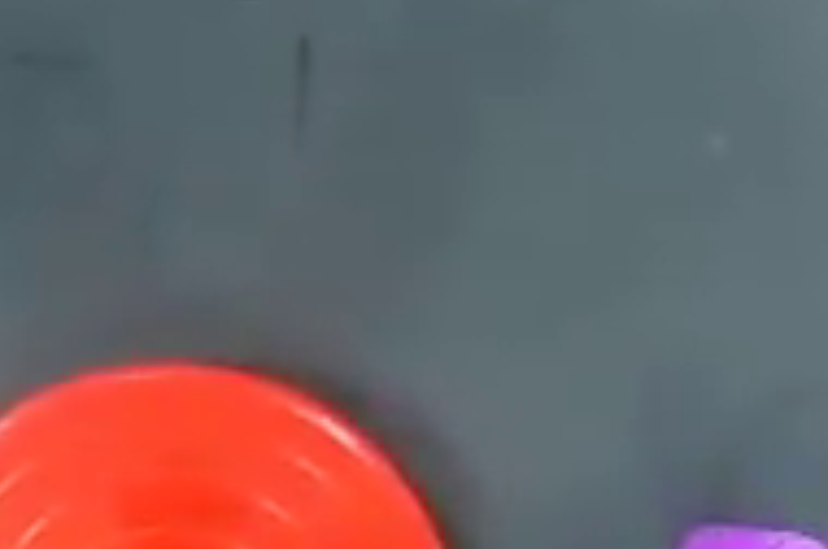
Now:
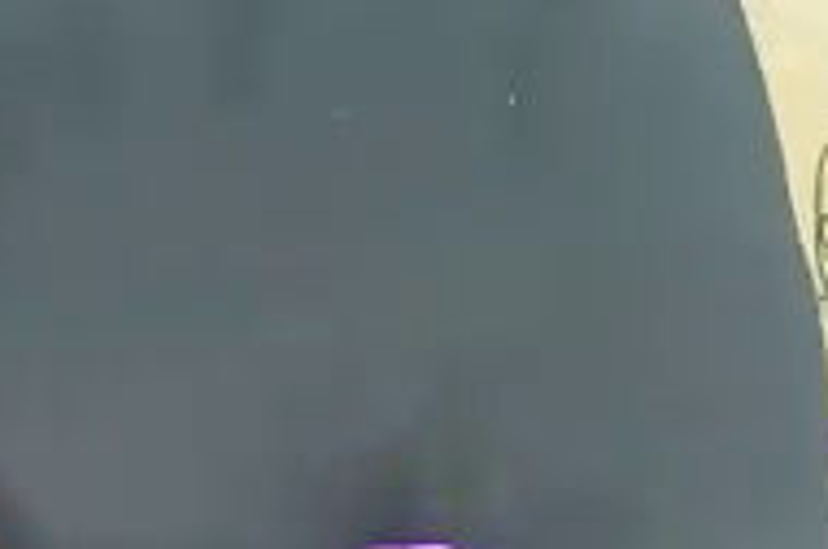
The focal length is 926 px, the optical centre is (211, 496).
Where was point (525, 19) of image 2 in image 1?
out of view
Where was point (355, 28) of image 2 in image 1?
[728, 70]
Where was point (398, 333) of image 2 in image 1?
[748, 345]
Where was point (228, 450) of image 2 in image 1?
[617, 422]
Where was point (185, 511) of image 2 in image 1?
[578, 470]
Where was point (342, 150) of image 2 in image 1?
[717, 178]
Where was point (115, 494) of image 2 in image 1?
[524, 445]
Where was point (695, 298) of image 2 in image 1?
out of view
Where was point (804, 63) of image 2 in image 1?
out of view
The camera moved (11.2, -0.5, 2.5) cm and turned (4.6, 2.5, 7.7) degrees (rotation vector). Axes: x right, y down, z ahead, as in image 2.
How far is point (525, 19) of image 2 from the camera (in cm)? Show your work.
In image 1: out of view, so can't triangulate
Depth ≈ 27.8 cm
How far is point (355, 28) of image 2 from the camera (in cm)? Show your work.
In image 1: (728, 70)
Lens distortion: too large to triangulate
Depth ≈ 27.5 cm
